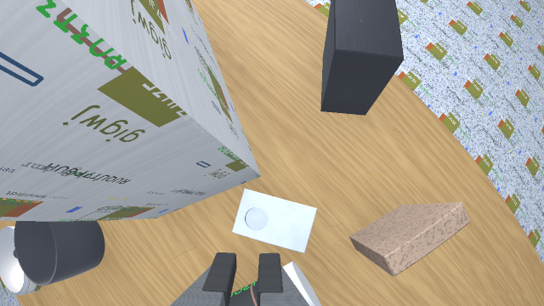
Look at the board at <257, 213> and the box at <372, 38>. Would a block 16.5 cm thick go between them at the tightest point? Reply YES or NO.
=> NO
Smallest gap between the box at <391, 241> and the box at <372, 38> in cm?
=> 8.3
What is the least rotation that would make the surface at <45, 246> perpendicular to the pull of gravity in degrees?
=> 85
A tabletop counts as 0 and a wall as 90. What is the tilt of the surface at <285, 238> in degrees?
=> 0
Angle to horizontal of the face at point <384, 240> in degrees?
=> 90
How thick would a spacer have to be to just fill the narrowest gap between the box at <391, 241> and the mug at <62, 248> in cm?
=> 22.7
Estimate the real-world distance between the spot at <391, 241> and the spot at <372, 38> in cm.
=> 11.2
